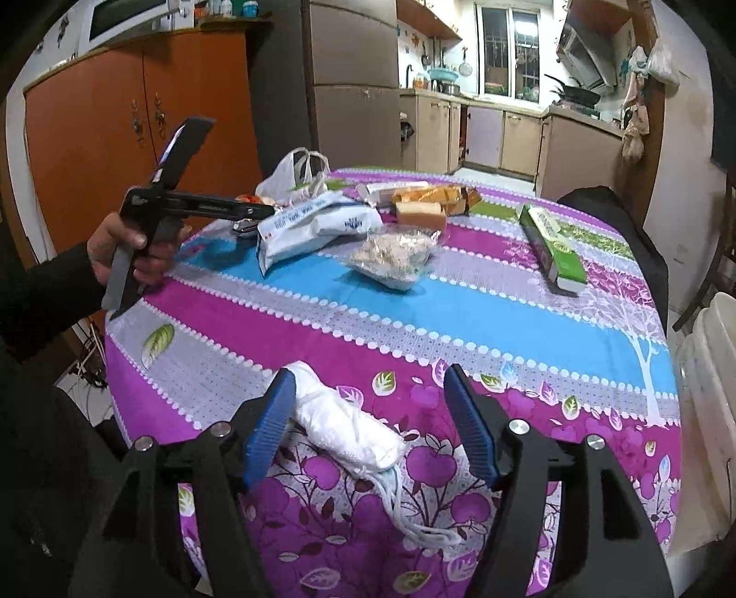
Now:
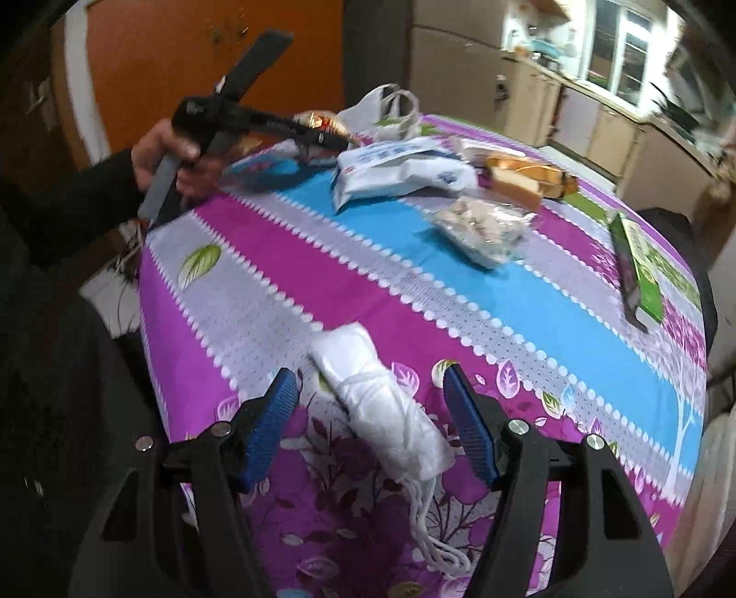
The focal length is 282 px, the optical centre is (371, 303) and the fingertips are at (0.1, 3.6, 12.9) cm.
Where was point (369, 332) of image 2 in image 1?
[311, 366]
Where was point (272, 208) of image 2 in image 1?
[211, 284]
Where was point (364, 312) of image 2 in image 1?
[303, 352]
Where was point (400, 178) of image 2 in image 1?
[312, 234]
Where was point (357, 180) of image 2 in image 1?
[275, 244]
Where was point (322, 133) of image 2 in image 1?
[250, 207]
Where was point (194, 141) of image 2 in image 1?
[142, 231]
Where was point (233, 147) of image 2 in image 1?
[179, 233]
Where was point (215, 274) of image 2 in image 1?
[174, 349]
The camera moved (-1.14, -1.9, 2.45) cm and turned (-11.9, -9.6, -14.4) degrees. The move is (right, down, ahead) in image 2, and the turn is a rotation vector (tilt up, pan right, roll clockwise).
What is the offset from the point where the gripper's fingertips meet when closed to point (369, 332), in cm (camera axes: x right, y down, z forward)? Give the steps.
Match in image 1: (311, 366)
Lens distortion: small
Corrected for the turn = (311, 366) rotated by (11.9, 9.6, 14.4) degrees = (354, 296)
Disparity in y = 296 - 332 = -36 px
Pixels from centre = 296 - 303 = -7 px
Depth = (focal length × move down - pixels from centre × move ahead) / disparity = (282 × (-1.9) - (-7) × 2.45) / (-36) = (-535.8 - (-17.15)) / (-36) = -518.65 / (-36) = 14.4 cm
Right of the camera = (x - centre x) × depth / focal length = (369 - 371) × 14.4 / 282 = -0.1 cm
Down from the camera = (y - centre y) × depth / focal length = (332 - 303) × 14.4 / 282 = 1.5 cm
From the fingertips = (right, down, depth) - fingertips = (-0.1, 1.5, 14.4) - (0.1, 3.6, 12.9) = (-0.2, -2.1, 1.5) cm
Would the fingertips close on that exact spot? no
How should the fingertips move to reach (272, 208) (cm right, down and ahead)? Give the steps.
Match in image 1: (211, 284)
Lens distortion: too large to triangulate
Estimated depth ≈ 22.9 cm
Right of the camera ≈ -8.7 cm
Down from the camera ≈ -8.4 cm
From the fingertips = (right, down, depth) - fingertips = (-8.7, -8.4, 22.9) - (0.1, 3.6, 12.9) = (-8.8, -12.0, 10.0) cm
Would the fingertips close on that exact spot? no
